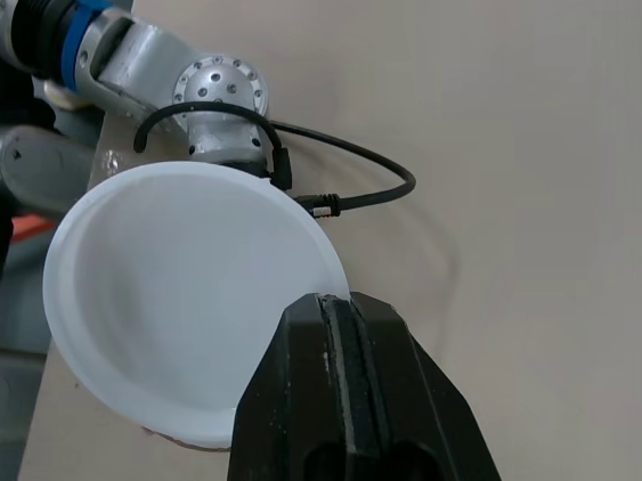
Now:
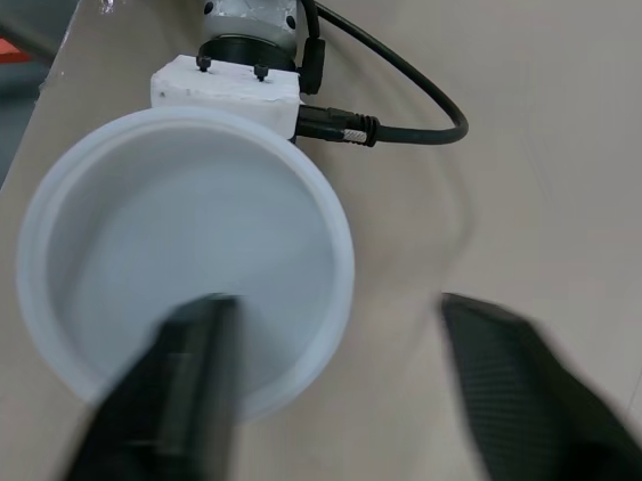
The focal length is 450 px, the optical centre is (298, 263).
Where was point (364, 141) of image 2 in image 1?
[330, 213]
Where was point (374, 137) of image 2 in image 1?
[338, 208]
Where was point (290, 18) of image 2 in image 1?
[254, 140]
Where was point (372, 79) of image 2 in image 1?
[334, 166]
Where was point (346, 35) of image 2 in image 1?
[303, 139]
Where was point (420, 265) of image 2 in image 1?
[419, 305]
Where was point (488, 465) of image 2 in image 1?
on the gripper
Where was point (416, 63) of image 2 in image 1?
[366, 144]
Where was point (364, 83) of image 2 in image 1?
[329, 171]
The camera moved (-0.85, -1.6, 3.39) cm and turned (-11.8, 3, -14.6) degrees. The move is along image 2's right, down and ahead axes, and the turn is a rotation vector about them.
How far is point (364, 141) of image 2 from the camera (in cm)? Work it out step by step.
Same point in image 1: (330, 213)
Lens distortion: small
Corrected for the turn = (330, 213) rotated by (11.8, -3, 14.6) degrees = (332, 124)
Disparity in x = 332 - 364 = -32 px
Pixels from centre = 332 - 298 = 34 px
Depth = (focal length · move right - pixels from centre · move ahead) / disparity = (450 · (-0.85) - 34 · 3.39) / (-32) = (-382.5 - 115.26) / (-32) = -497.76 / (-32) = 15.6 cm
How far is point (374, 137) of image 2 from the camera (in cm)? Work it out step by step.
Same point in image 1: (338, 208)
Lens distortion: small
Corrected for the turn = (338, 208) rotated by (11.8, -3, 14.6) degrees = (341, 121)
Disparity in x = 341 - 374 = -33 px
Pixels from centre = 341 - 298 = 43 px
Depth = (focal length · move right - pixels from centre · move ahead) / disparity = (450 · (-0.85) - 43 · 3.39) / (-33) = (-382.5 - 145.77) / (-33) = -528.27 / (-33) = 16.0 cm
